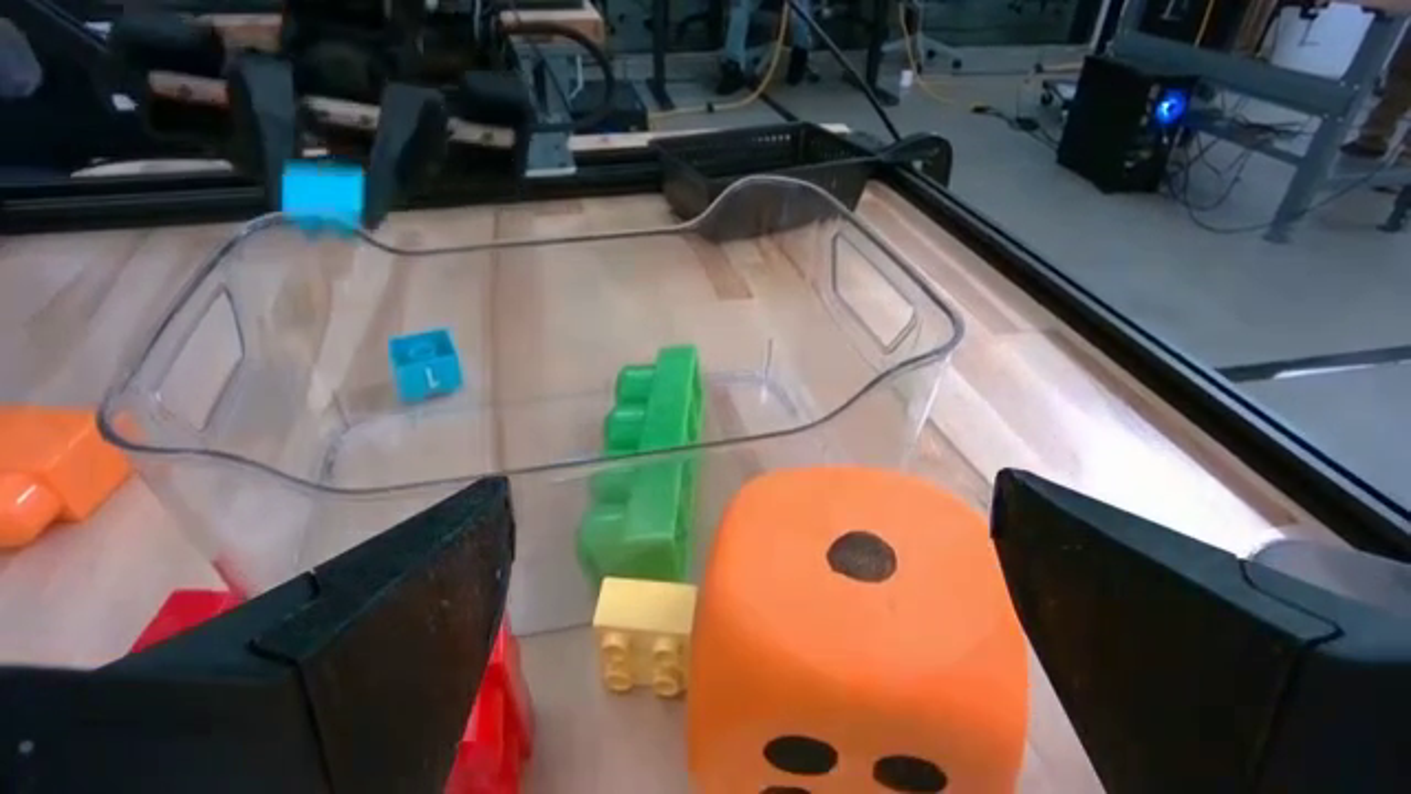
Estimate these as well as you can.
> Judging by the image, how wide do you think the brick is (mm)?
35
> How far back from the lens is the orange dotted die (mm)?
172
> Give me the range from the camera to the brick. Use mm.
314
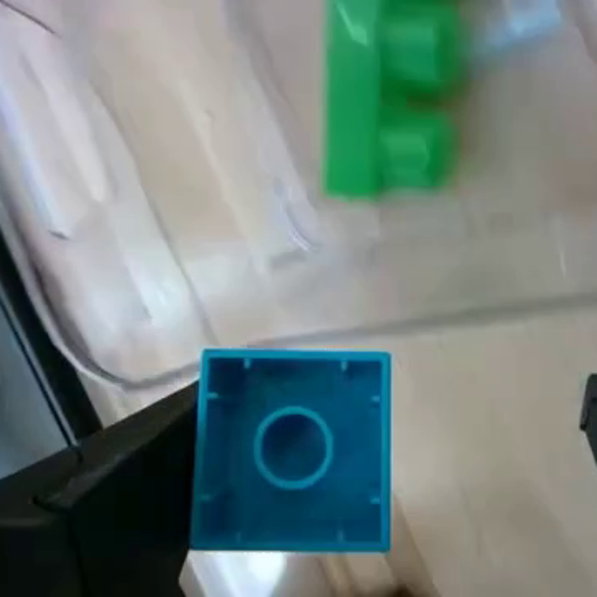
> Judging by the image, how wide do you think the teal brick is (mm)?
30
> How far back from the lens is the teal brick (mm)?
84
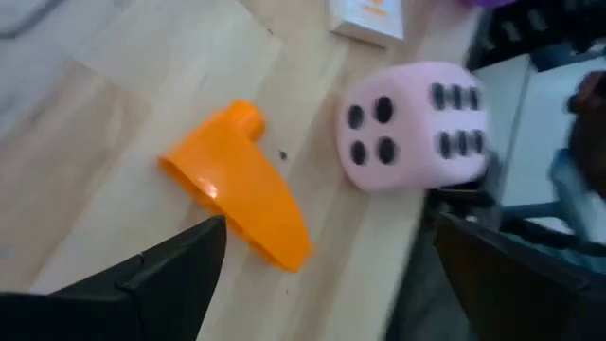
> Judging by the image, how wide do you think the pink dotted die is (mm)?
99
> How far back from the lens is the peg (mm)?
156
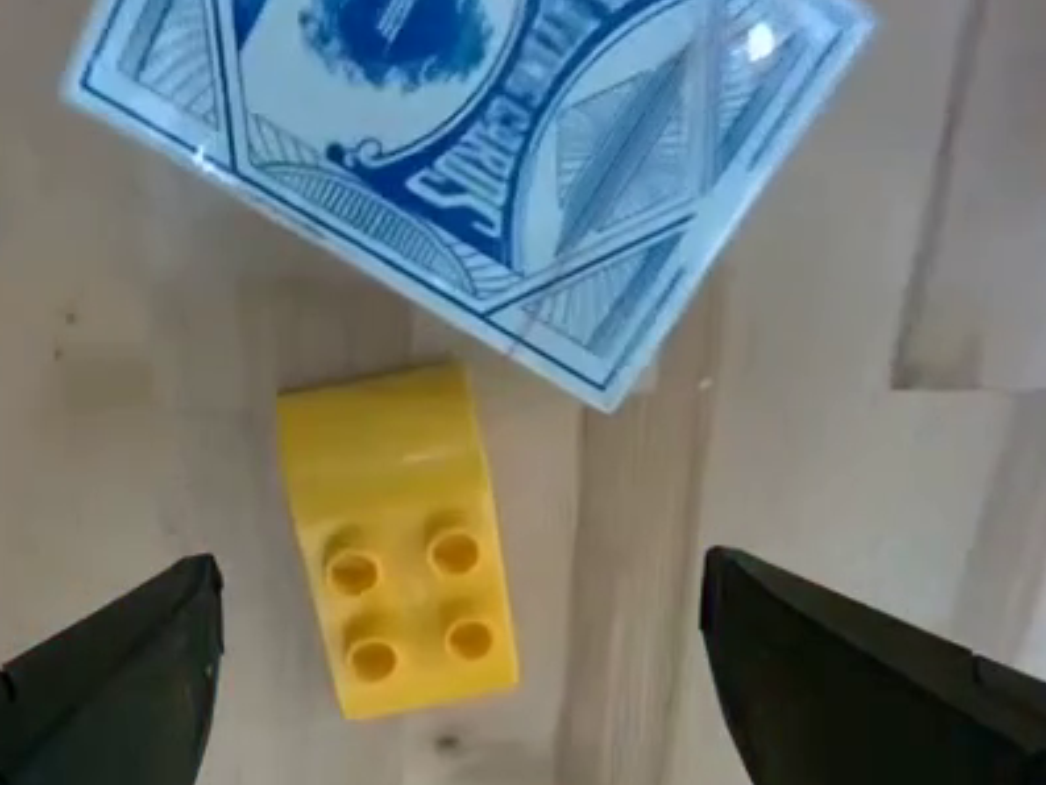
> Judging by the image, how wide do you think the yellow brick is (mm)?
33
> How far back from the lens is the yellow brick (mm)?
149
